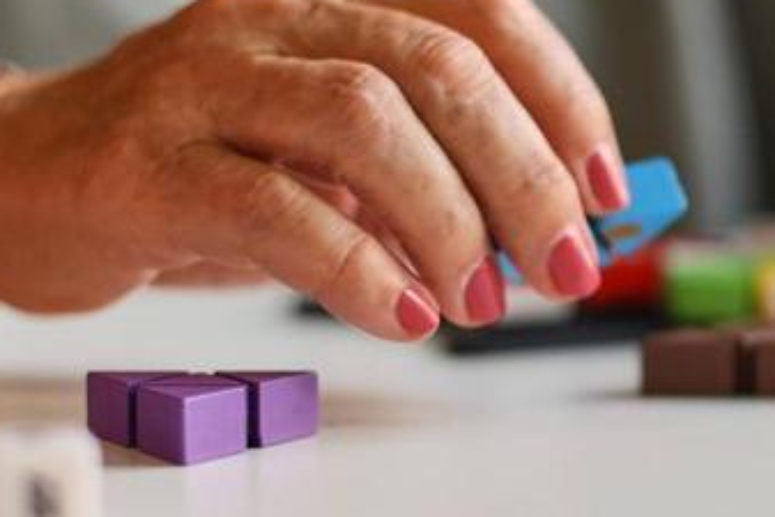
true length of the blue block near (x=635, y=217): 4.3 centimetres.
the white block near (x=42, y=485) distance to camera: 60.2 centimetres.
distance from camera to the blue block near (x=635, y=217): 70.9 centimetres.
